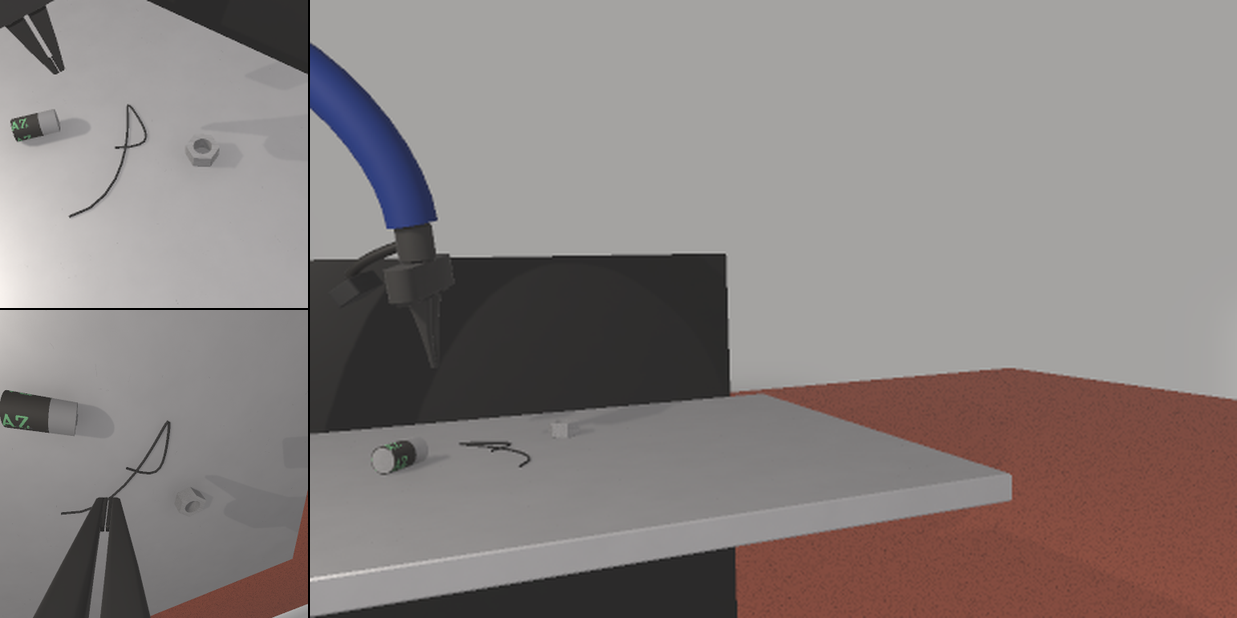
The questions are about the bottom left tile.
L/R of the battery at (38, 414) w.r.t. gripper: left
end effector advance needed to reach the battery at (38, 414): 0.072 meters
